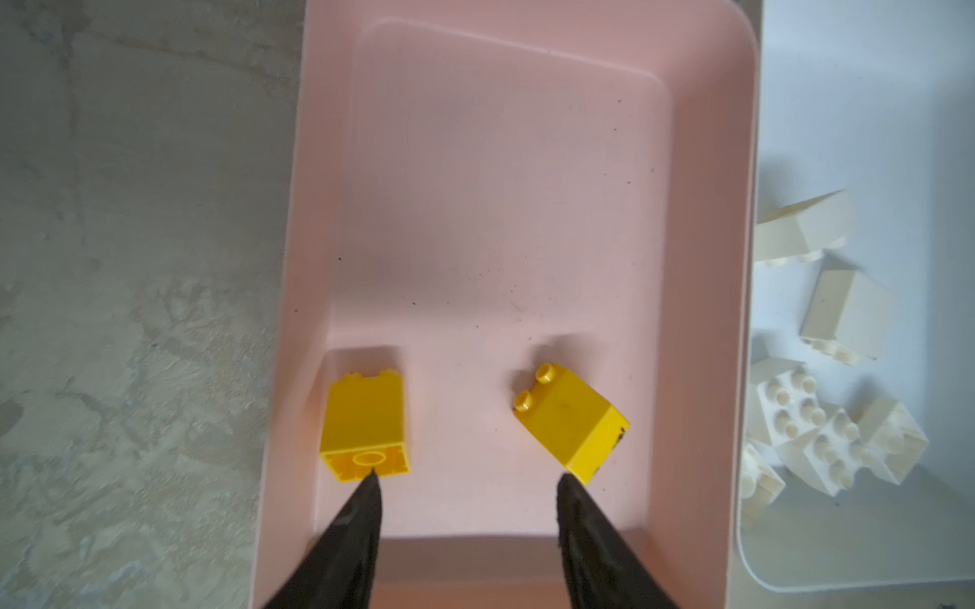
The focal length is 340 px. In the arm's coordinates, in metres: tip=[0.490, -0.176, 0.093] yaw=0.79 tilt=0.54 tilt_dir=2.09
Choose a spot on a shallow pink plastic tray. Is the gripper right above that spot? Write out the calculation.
Shallow pink plastic tray: pixel (527, 159)
Where the gripper would land: (442, 416)
Error right in the picture ≈ 0.043 m
Error up in the picture ≈ 0.119 m
Picture right, in the arm's axes = (cos(yaw), sin(yaw)) = (cos(0.79), sin(0.79)) = (0.704, 0.710)
Picture up, in the arm's axes = (-sin(yaw), cos(yaw)) = (-0.710, 0.704)
Move = error right × picture right + error up × picture up = 0.043 × (0.704, 0.710) + 0.119 × (-0.710, 0.704) = (-0.054, 0.114) m
Goal = tip + move = (0.490, -0.176) + (-0.054, 0.114) = (0.436, -0.062) m
Distance to move = √((-0.054)² + 0.114²) = 0.126 m
Lined up (within 0.02 m)? 0.126 ≥ 0.02, so no
